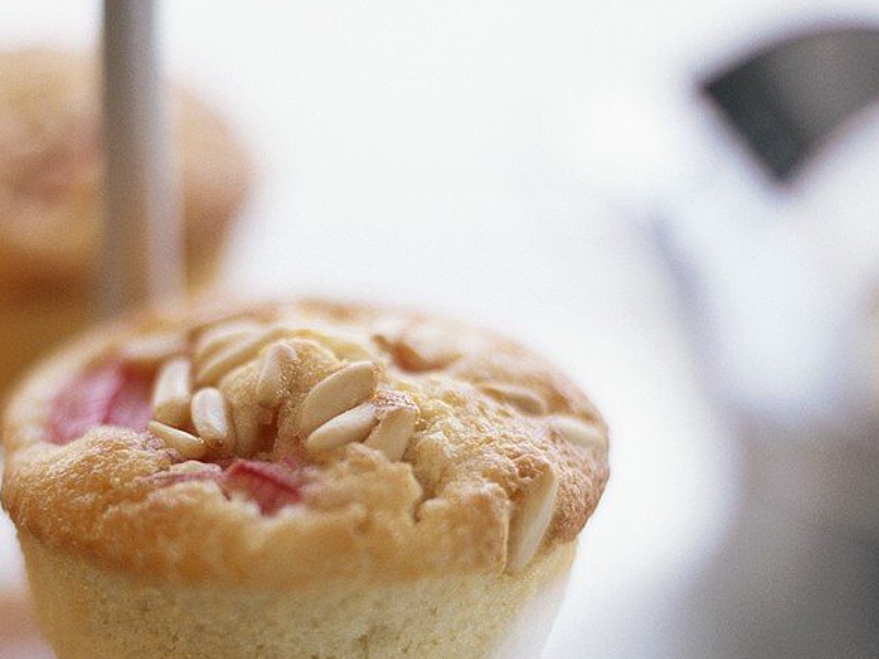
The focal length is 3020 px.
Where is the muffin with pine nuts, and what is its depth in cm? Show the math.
Position in the image: (295, 508)
Edge pixels: (18, 523), (606, 478)
Span in the image = sqrt((606 - 18)^2 + (523 - 478)^2) = 590 px
Physical span ≈ 6.8 cm
Distance from the camera = focal length * physical span / span in the image = 3020 * 6.8 / 590 = 34.8 cm
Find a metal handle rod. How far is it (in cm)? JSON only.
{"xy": [144, 178], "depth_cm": 41.8}
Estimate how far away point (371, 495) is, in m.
0.342
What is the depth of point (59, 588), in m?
0.358
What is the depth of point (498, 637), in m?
0.354
